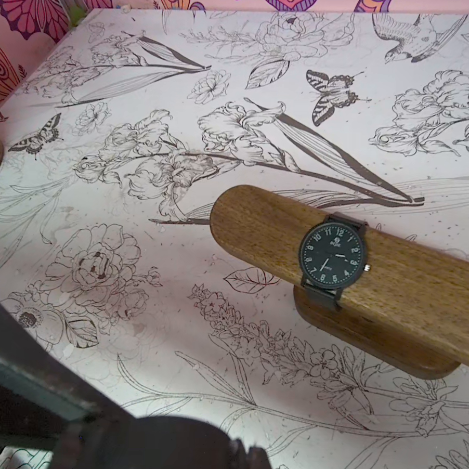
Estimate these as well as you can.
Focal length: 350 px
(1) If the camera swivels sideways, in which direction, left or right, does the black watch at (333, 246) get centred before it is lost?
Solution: right
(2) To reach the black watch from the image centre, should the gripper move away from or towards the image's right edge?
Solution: towards
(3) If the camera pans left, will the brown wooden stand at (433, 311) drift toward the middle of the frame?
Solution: no
